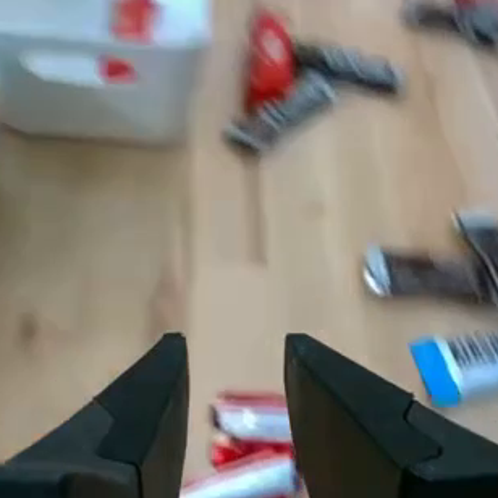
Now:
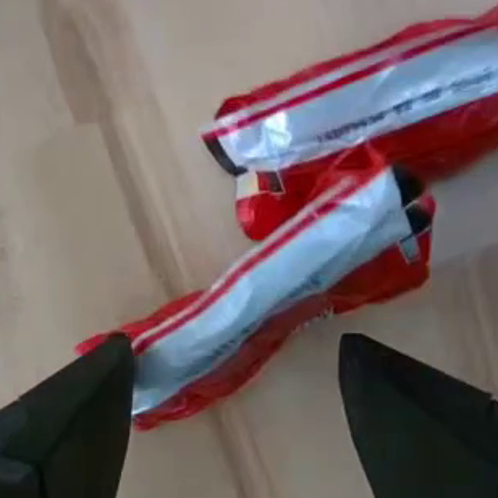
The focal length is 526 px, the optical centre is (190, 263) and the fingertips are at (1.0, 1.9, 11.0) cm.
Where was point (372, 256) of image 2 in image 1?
[275, 496]
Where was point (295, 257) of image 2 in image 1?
[242, 483]
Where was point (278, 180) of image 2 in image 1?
[240, 444]
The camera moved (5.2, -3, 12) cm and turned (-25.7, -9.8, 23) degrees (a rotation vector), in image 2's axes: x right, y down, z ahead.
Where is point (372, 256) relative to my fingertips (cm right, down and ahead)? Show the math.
Match in image 1: (275, 496)
Lens distortion: small
With the camera's turn undone = (275, 496) rotated by (25.7, 9.8, -23) degrees = (398, 190)
Parallax in y = 190 − 256 = -66 px
Pixels from centre = 190 − 263 = -73 px
Depth = (focal length × move down − pixels from centre × move ahead) / parallax = (526 × (-3) − (-73) × 12) / (-66) = (-1578 − (-876)) / (-66) = -702 / (-66) = 10.6 cm
Right of the camera = (x − centre x) × depth / focal length = (372 − 190) × 10.6 / 526 = 3.7 cm
Down from the camera = (y − centre y) × depth / focal length = (256 − 263) × 10.6 / 526 = -0.1 cm
From the fingertips = (right, down, depth) − fingertips = (3.7, -0.1, 10.6) − (1.0, 1.9, 11.0) = (2.7, -2.0, -0.4) cm
Between the fingers? no
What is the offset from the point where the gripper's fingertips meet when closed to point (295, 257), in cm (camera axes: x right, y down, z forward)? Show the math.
Match in image 1: (242, 483)
Lens distortion: small
With the camera's turn undone = (242, 483) rotated by (25.7, 9.8, -23) degrees = (362, 190)
Parallax in x = 362 − 295 = 67 px
Pixels from centre = 362 − 190 = 172 px
Depth = (focal length × move right − pixels from centre × move ahead) / parallax = (526 × 5.2 − 172 × 12) / 67 = (2735.2 − 2064) / 67 = 671.2 / 67 = 10.0 cm
Right of the camera = (x − centre x) × depth / focal length = (295 − 190) × 10.0 / 526 = 2.0 cm
Down from the camera = (y − centre y) × depth / focal length = (257 − 263) × 10.0 / 526 = -0.1 cm
From the fingertips = (right, down, depth) − fingertips = (2.0, -0.1, 10.0) − (1.0, 1.9, 11.0) = (1.0, -2.0, -1.0) cm
Between the fingers? no
